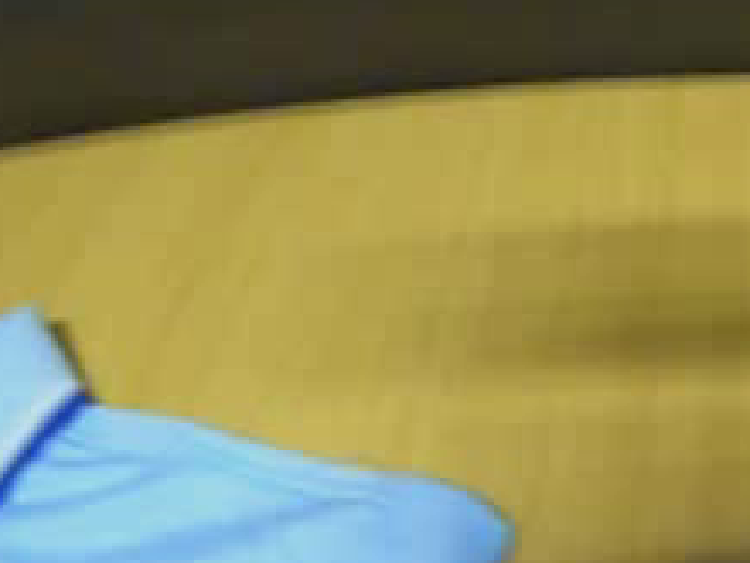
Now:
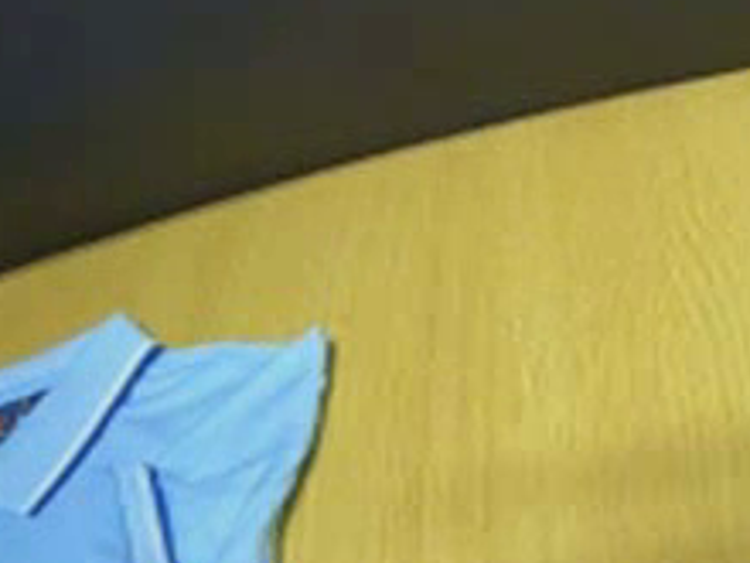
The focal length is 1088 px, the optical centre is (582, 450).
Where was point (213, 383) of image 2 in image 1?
[188, 514]
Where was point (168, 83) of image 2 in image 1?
out of view
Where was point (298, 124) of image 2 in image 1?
[430, 1]
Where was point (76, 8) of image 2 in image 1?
out of view
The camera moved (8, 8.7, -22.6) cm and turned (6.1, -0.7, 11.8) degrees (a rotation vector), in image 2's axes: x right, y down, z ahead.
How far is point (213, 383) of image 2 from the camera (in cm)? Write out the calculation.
Match in image 1: (188, 514)
Lens distortion: too large to triangulate
Estimated depth ~ 43.9 cm
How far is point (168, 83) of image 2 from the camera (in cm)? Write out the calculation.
Match in image 1: out of view, so can't triangulate
Estimated depth ~ 47.3 cm
